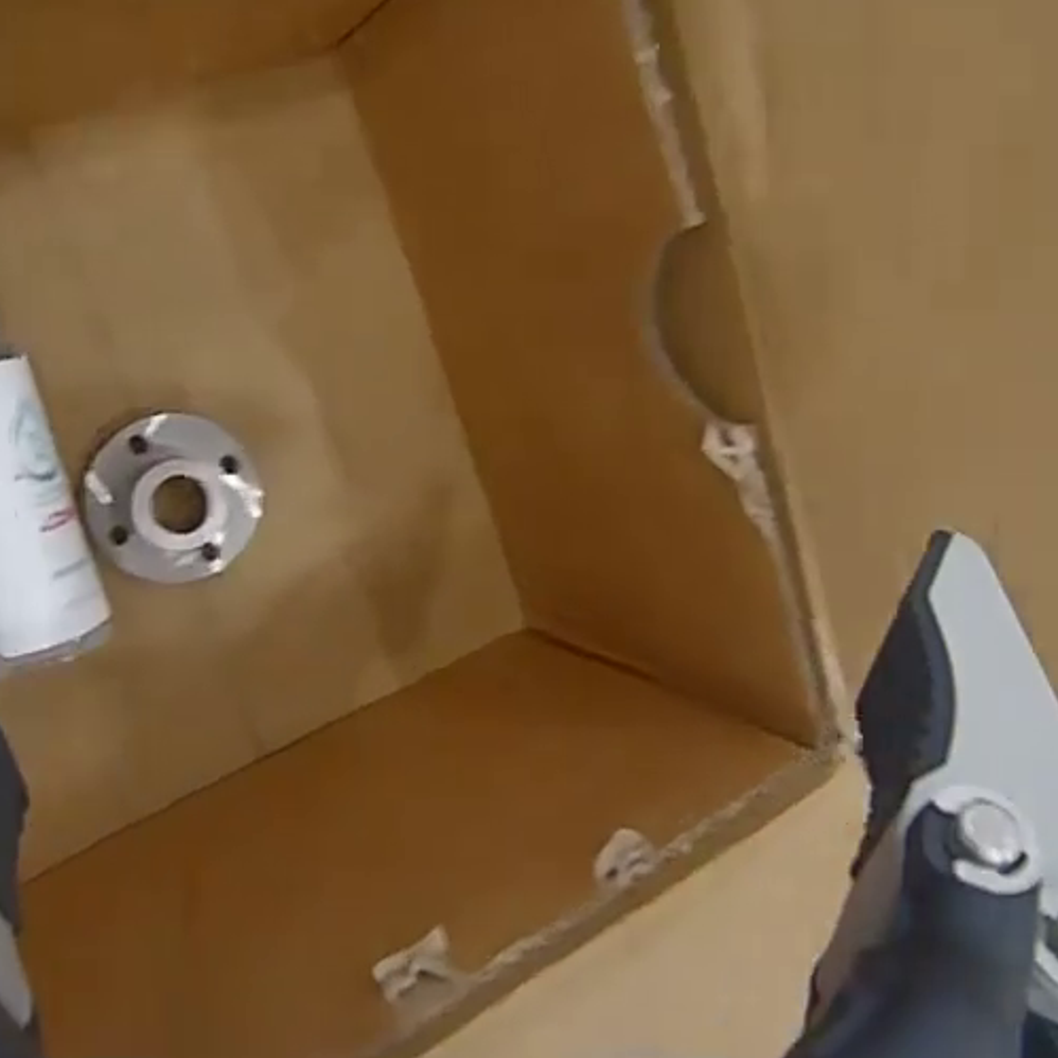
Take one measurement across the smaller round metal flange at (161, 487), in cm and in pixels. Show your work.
Physical span ≈ 5.5 cm
Endpoints: (110, 436), (233, 559)
Apparent span = √((233 - 110)² + (559 - 436)²) = 174 px
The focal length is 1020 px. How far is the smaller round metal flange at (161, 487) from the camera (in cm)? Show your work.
Distance from the camera = focal length · physical span / apparent span = 1020 · 5.5 / 174 = 32.2 cm
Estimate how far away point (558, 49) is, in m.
0.257
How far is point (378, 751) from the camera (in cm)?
34.0
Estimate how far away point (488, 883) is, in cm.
25.9
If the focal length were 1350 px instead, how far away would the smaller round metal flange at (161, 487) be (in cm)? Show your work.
Distance from the camera = focal length · physical span / apparent span = 1350 · 5.5 / 174 = 42.7 cm
